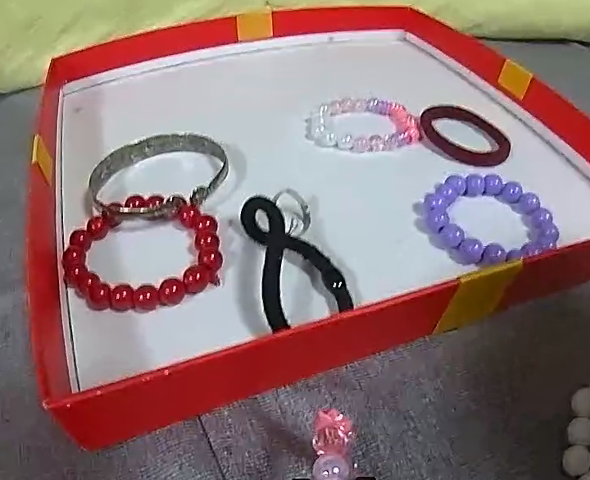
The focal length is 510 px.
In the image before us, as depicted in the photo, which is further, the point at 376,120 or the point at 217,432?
the point at 376,120

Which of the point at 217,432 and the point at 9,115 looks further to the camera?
the point at 9,115

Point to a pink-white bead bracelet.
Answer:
[363,125]

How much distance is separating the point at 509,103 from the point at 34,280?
0.910ft

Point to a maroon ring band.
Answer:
[465,132]

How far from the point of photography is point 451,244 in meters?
0.190

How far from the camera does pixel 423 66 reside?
0.335m

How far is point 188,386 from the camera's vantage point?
0.436 ft

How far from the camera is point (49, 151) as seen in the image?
9.08 inches

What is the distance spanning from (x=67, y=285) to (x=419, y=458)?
0.468ft

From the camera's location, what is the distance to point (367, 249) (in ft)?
0.631

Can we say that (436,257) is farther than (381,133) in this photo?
No

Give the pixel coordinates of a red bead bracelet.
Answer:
(141, 253)

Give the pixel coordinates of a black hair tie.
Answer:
[292, 263]

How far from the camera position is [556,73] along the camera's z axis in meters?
0.384

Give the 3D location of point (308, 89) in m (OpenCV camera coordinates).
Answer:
(0.007, -0.091, 0.296)

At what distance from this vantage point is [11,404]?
149 mm

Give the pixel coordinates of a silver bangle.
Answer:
(158, 162)

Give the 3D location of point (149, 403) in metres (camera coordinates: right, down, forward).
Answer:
(-0.041, 0.044, 0.131)

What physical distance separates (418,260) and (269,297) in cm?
6.4

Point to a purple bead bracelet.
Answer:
[489,219]

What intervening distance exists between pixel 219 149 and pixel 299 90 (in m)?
0.086

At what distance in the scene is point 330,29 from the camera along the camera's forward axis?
0.359 meters
